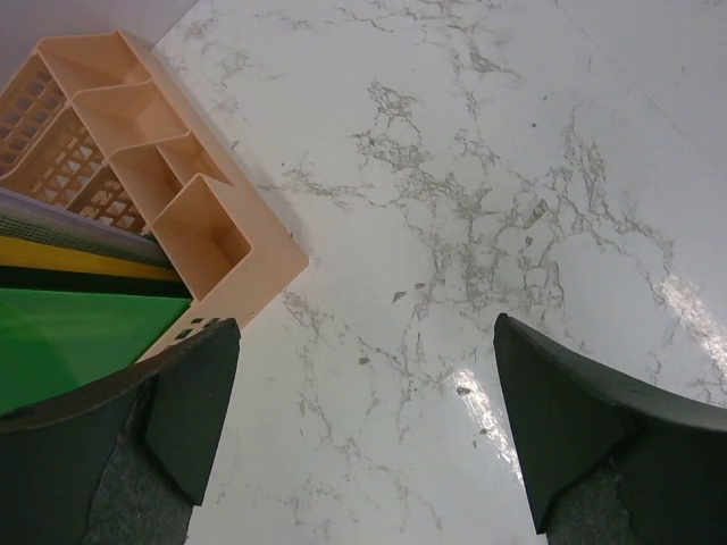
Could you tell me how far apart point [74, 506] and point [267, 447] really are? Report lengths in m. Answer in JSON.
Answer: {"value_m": 0.361}
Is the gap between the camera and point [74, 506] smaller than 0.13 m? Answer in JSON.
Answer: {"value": true}
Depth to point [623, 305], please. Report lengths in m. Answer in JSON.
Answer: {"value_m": 0.317}
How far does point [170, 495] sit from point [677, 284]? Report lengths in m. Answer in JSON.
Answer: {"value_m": 0.335}
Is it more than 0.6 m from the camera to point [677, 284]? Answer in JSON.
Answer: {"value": false}
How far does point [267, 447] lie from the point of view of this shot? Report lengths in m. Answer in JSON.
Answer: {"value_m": 0.403}
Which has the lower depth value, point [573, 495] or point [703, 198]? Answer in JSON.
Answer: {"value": "point [573, 495]"}
